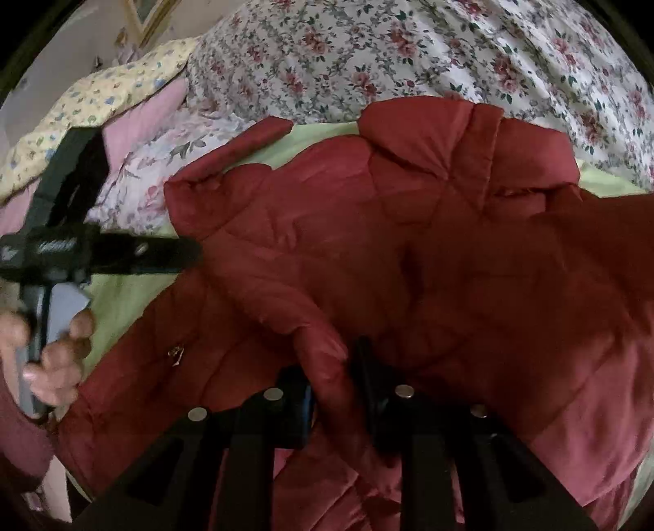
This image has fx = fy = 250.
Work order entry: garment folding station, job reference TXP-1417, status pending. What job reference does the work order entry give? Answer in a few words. TXP-1417
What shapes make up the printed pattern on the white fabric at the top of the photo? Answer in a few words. Flowers and leaves
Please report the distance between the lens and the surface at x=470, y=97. 239 mm
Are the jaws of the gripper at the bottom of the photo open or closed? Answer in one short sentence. The gripper's jaws are open.
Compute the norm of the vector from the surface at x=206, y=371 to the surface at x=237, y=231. 131 mm
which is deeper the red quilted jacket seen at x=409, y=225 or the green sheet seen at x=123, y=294 the green sheet
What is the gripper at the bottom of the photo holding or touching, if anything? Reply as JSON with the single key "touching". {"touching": "red jacket"}
